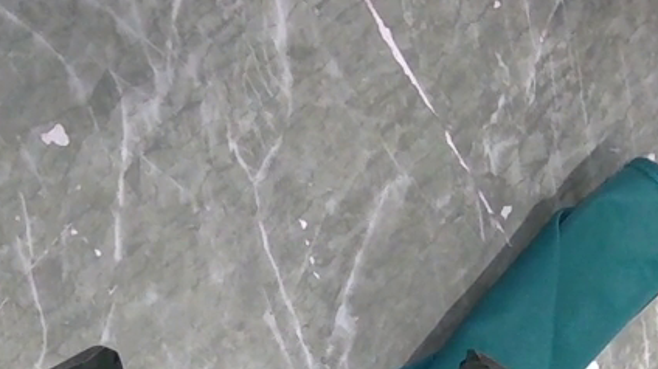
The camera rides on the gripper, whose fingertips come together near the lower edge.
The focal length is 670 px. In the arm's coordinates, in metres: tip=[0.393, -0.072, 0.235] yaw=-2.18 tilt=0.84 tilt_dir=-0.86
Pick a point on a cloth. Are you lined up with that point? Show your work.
Cloth: pixel (609, 251)
Going straight down, the gripper lands at: (194, 282)
Error right in the picture ≈ 0.243 m
Error up in the picture ≈ 0.017 m
Picture right, in the arm's axes = (cos(yaw), sin(yaw)) = (cos(-2.18), sin(-2.18)) = (-0.572, -0.820)
Picture up, in the arm's axes = (-sin(yaw), cos(yaw)) = (0.820, -0.572)
Move = error right × picture right + error up × picture up = 0.243 × (-0.572, -0.820) + 0.017 × (0.820, -0.572) = (-0.125, -0.209) m
New position = tip + move = (0.393, -0.072) + (-0.125, -0.209) = (0.268, -0.281) m
Distance to move = √((-0.125)² + (-0.209)²) = 0.244 m
Lined up (within 0.02 m)? 0.244 ≥ 0.02, so no
